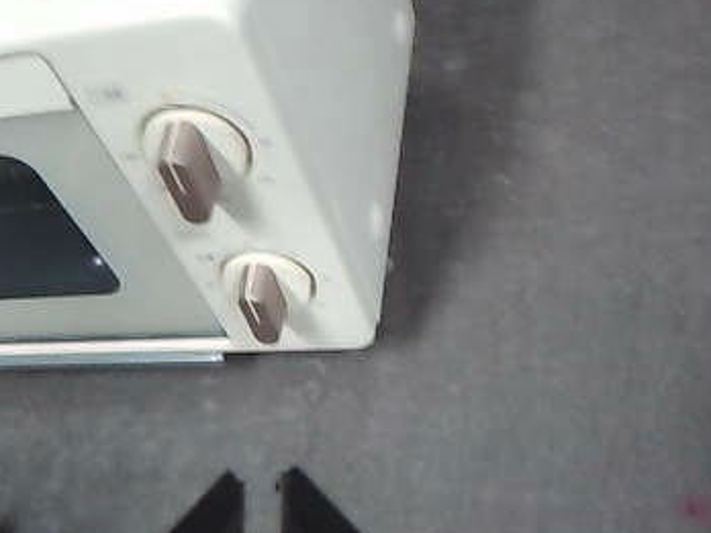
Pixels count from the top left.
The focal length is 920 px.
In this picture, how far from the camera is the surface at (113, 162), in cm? 30.7 cm
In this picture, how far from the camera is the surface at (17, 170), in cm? 34.5 cm
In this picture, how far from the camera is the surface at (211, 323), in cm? 39.0 cm
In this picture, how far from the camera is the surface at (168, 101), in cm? 27.8 cm
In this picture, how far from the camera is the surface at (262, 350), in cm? 39.8 cm
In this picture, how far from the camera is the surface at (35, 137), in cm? 30.1 cm
